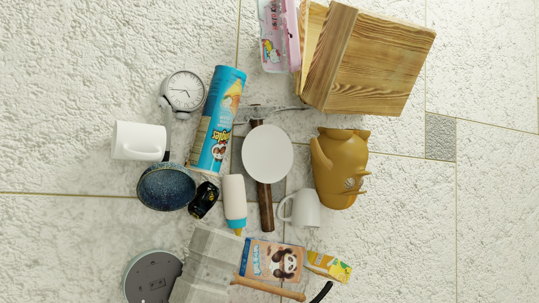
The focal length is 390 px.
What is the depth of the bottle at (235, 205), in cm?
85.5
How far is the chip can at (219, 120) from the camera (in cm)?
81.9
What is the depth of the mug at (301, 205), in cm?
93.4
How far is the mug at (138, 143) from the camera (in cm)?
73.9
